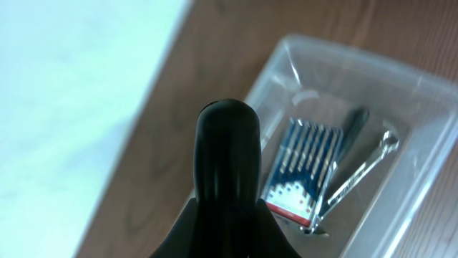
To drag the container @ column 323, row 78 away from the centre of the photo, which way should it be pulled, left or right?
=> right
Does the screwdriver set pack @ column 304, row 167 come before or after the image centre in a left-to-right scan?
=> after
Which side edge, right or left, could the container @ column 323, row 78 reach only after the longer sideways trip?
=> left
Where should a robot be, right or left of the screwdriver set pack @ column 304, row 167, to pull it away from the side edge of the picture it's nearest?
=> left
